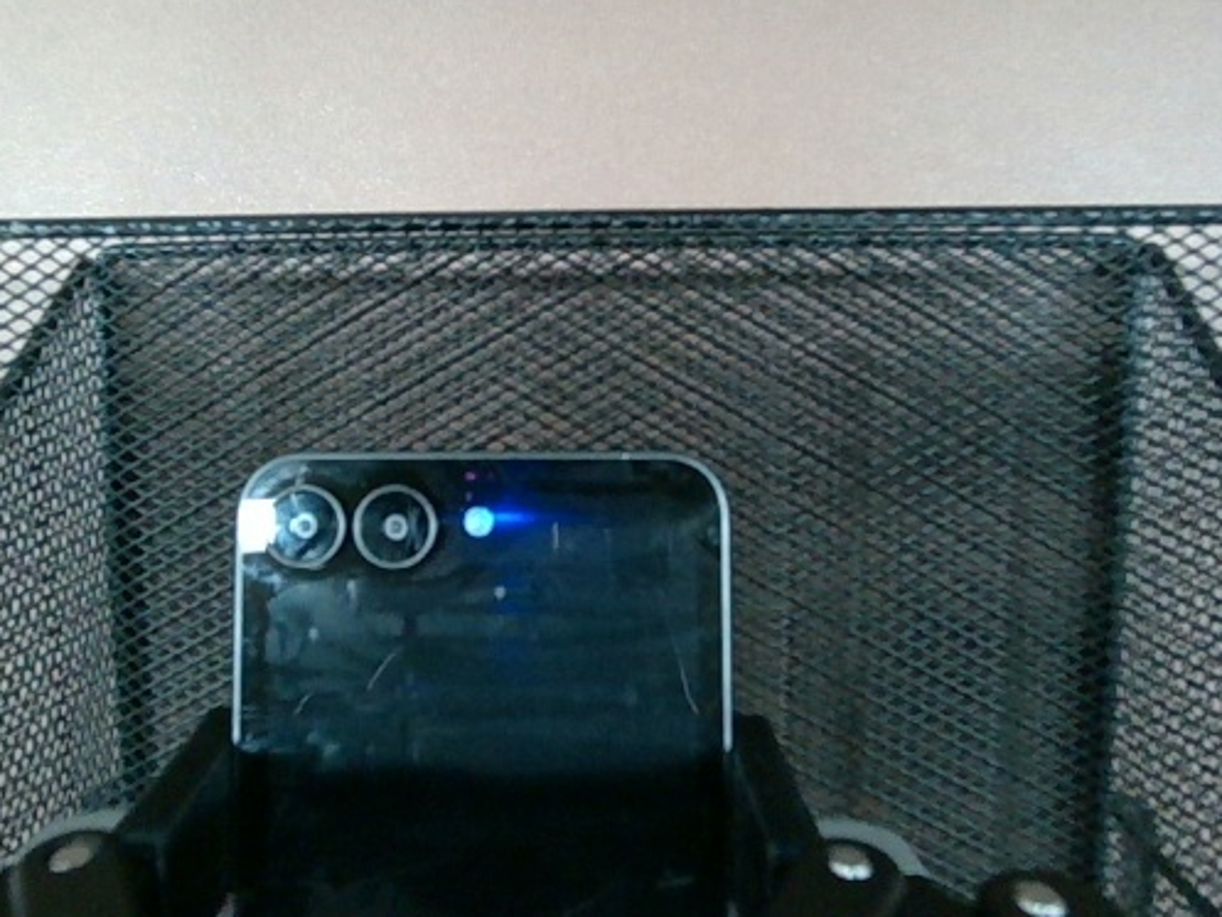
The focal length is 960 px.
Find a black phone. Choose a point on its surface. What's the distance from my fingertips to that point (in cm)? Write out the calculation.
Where the fingertips would meet: pixel (496, 751), depth ≈ 16.4 cm
Black phone: pixel (485, 706), depth ≈ 14.1 cm
Forward = object depth - fingertip depth = 14.1 - 16.4 = -2.3 cm
Right of the fingertips ≈ 0.0 cm
Down from the fingertips ≈ -1.5 cm
Distance = √(forward² + right² + down²) = √((-2.3)² + 0.0² + (-1.5)²) = 2.7 cm
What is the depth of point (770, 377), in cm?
22.2
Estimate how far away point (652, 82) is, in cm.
21.9
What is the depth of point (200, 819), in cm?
12.7
